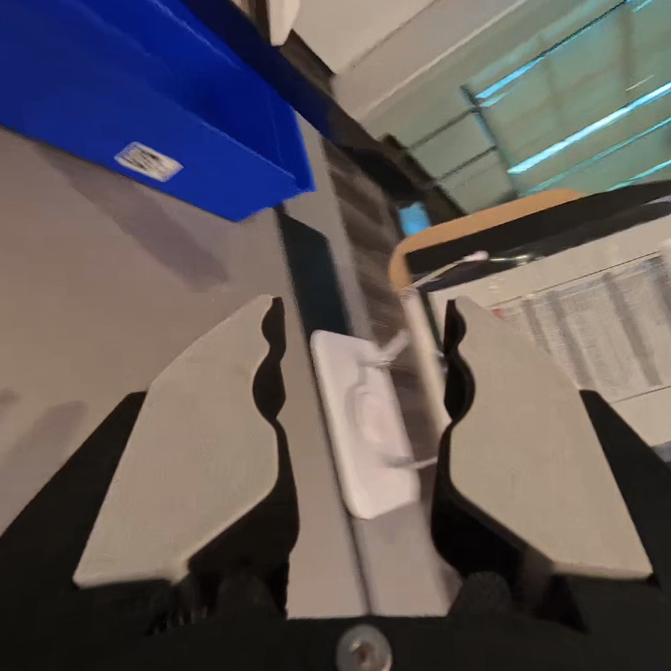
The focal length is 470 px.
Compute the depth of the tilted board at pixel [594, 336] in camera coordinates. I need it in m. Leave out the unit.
0.45

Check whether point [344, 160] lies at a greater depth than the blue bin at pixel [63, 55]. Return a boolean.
true

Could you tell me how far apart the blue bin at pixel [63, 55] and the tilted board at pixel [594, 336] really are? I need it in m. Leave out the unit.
0.48

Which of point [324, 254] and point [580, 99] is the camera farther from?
point [580, 99]

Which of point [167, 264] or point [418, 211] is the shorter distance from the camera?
point [167, 264]

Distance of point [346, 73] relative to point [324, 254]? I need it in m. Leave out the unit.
3.29

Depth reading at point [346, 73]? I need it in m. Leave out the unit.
3.42

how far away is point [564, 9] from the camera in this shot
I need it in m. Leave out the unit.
2.99

